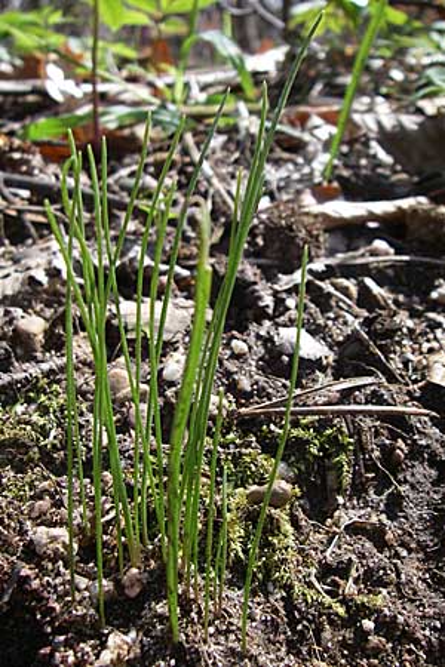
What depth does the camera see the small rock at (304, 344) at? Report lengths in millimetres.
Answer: 411
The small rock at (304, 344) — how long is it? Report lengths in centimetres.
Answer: 1.9
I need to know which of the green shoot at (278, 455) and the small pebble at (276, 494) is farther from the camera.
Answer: small pebble
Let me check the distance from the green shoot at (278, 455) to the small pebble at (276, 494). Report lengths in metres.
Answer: 0.059
